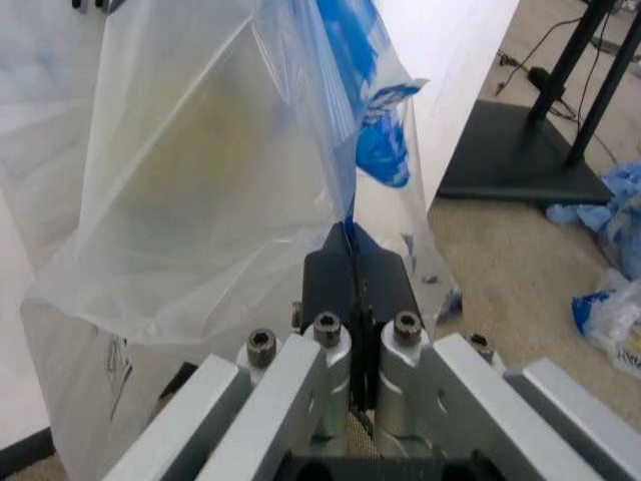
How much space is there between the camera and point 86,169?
0.909 ft

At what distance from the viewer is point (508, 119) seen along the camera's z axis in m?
1.267

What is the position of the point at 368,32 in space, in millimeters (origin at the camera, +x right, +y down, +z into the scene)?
(21, -66, 135)

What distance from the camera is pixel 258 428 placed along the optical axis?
6.1 centimetres

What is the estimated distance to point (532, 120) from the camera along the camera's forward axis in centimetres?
129.6

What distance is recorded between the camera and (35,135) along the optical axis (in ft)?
0.778

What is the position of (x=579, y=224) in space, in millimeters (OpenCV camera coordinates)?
(879, -46, 1083)

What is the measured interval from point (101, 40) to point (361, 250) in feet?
0.782

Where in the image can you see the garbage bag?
[200,169]

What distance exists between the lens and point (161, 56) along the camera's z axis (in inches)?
10.48

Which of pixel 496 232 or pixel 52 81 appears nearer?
pixel 52 81

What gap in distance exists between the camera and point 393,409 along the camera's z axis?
0.296ft

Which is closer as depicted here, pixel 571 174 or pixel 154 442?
pixel 154 442

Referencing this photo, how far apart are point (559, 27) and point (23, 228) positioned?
2694 mm

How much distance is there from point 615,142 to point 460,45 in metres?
1.564

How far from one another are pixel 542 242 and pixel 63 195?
116.9 centimetres

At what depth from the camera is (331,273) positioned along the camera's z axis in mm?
109

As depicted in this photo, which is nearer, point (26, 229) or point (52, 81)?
point (52, 81)
